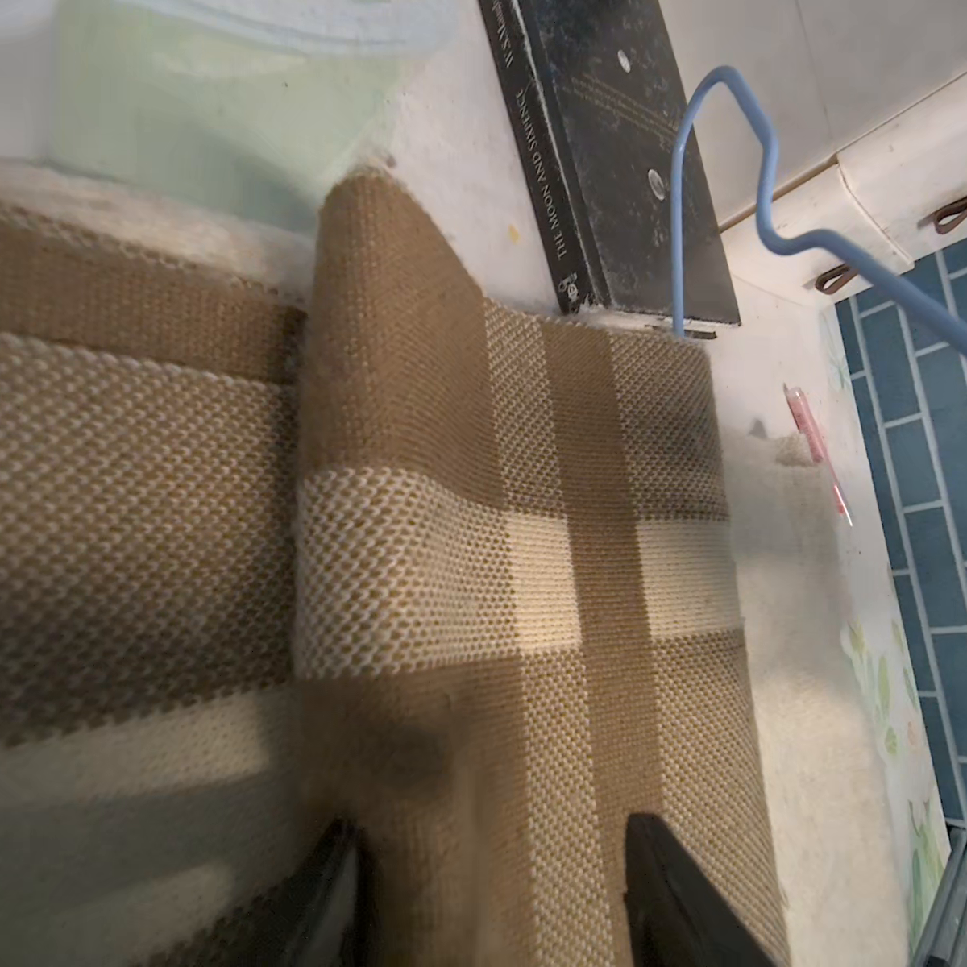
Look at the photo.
1. Moving forward 60 centimetres along where it's aimed, does the hand stay short of the black book? Answer yes or no.
No
2. What's the sideways correction so the jaws line up with the black book? Measure in centimeters.
3.9 centimetres right
3. Up-down offset from the TCP line to the black book, per the wrist camera? Measure in centimeters.
15.0 centimetres up
